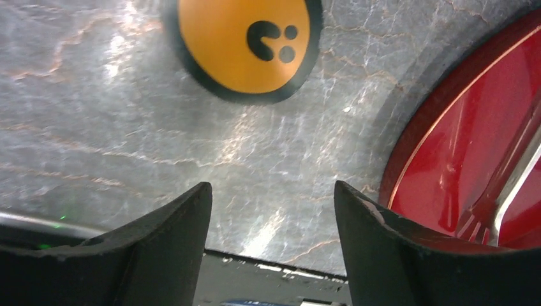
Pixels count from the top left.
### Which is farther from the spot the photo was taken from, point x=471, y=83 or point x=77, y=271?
Point x=471, y=83 is the more distant one.

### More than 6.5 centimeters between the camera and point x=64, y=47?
Yes

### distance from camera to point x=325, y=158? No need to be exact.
21 centimeters.

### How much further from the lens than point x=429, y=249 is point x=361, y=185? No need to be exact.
Roughly 17 centimeters farther from the camera.

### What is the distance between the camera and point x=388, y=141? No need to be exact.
21 centimeters or so.

